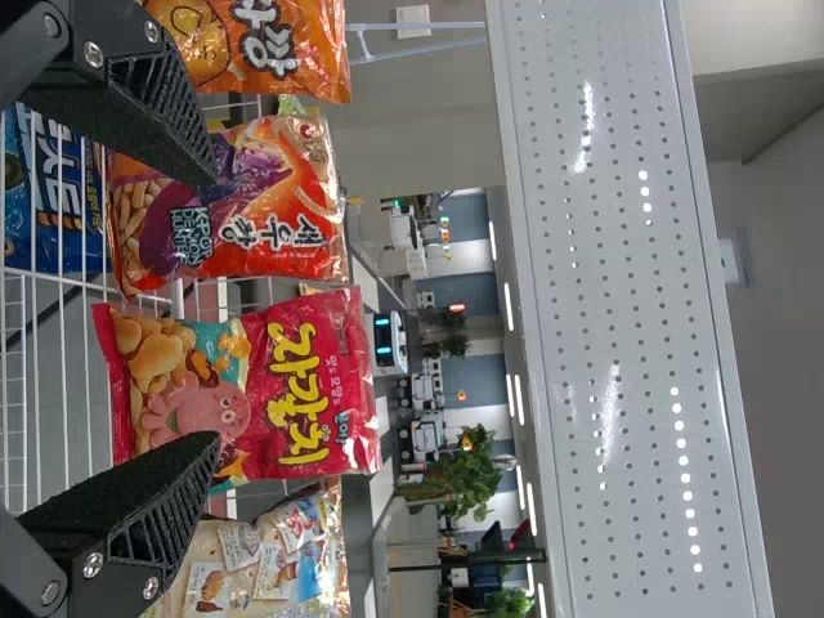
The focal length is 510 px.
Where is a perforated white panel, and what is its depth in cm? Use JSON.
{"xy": [619, 309], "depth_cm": 47.4}
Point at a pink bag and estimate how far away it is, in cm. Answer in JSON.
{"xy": [303, 385], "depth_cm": 43.4}
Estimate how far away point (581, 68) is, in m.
0.50
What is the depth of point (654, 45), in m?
0.50
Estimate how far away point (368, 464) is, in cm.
47.8
